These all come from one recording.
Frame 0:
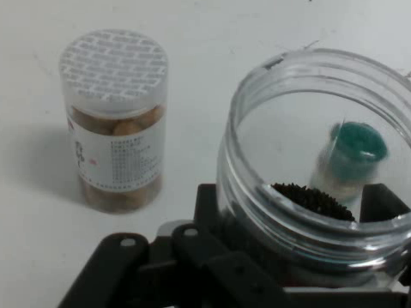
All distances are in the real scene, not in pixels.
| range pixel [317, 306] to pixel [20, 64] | 0.422 metres. |
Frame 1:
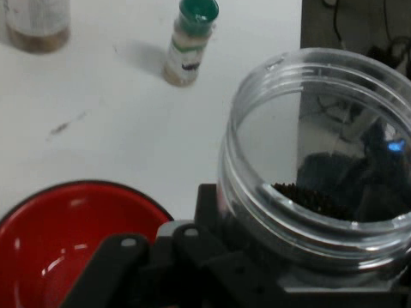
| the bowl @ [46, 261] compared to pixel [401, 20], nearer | The bowl @ [46, 261]. |
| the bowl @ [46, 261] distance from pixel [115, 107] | 0.172 metres. |
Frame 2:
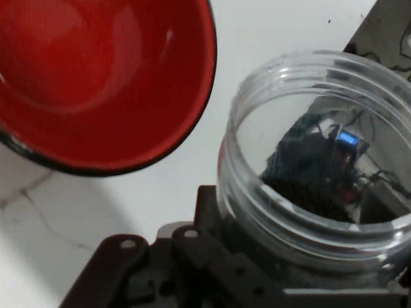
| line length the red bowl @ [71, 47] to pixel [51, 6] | 0.026 metres. |
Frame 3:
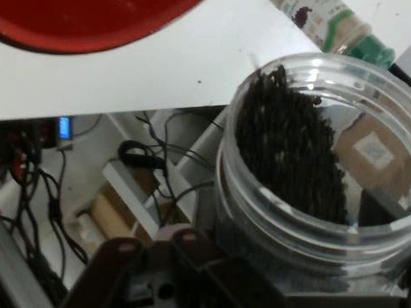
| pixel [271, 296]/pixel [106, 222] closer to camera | Pixel [271, 296]. |
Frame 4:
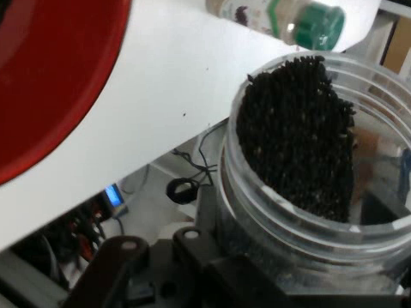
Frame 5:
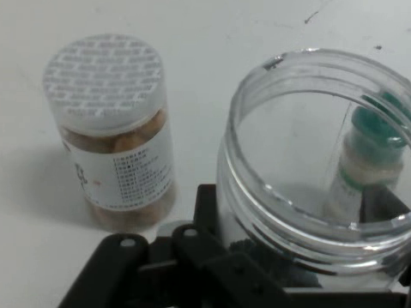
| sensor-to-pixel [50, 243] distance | 0.347 metres. |
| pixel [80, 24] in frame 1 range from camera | 0.565 metres. |
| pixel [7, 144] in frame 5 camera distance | 0.401 metres. |
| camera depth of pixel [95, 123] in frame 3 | 1.355 metres. |
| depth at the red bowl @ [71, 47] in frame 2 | 0.318 metres. |
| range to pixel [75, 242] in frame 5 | 0.348 metres. |
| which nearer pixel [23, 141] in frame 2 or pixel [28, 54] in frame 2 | Pixel [23, 141] in frame 2. |
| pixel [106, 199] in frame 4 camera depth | 0.827 metres. |
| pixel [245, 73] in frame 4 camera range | 0.523 metres. |
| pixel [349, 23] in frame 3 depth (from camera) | 0.381 metres. |
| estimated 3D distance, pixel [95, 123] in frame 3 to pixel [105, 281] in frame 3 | 1.265 metres. |
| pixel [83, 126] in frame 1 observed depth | 0.508 metres. |
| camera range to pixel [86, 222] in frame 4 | 0.744 metres. |
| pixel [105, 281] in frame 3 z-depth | 0.122 metres. |
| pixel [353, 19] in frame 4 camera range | 0.732 metres. |
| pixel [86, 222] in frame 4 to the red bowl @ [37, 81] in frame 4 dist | 0.518 metres. |
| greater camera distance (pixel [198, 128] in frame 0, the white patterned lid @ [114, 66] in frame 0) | Pixel [198, 128] in frame 0. |
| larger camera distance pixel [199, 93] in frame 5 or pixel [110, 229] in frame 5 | Pixel [199, 93] in frame 5. |
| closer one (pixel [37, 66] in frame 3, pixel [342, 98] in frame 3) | Pixel [342, 98] in frame 3. |
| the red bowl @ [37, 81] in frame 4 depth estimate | 0.251 metres. |
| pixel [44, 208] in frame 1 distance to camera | 0.406 metres. |
